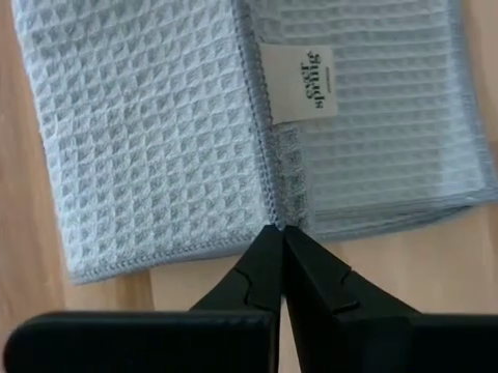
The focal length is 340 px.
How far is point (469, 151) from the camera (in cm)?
18.7
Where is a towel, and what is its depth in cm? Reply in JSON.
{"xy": [178, 171], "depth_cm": 15.0}
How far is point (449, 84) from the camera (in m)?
0.19
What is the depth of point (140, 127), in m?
0.15
